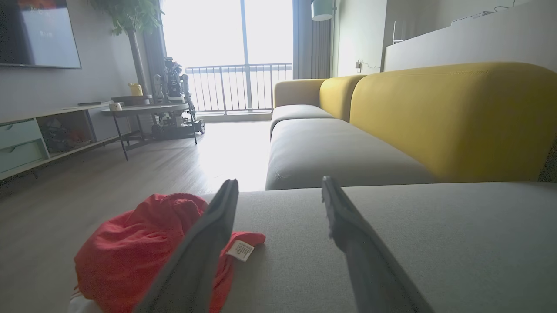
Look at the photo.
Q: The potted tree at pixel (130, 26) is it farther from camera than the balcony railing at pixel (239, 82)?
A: no
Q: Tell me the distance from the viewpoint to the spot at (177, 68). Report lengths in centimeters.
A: 278.5 centimeters
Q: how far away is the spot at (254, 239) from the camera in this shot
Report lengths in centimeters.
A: 32.8 centimeters
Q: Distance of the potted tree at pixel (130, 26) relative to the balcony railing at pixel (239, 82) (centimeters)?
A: 178.2 centimeters
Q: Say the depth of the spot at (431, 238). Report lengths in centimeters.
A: 33.1 centimeters
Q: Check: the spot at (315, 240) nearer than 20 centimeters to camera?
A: no
